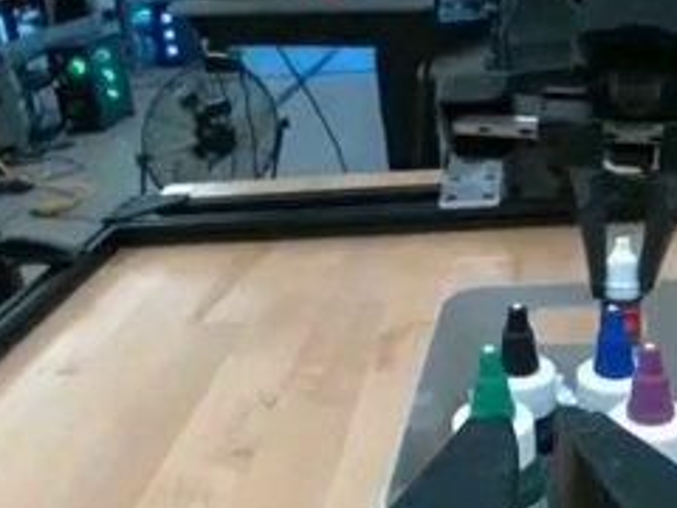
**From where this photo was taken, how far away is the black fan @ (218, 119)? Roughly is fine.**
approximately 341 centimetres

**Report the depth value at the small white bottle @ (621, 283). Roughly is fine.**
approximately 40 centimetres

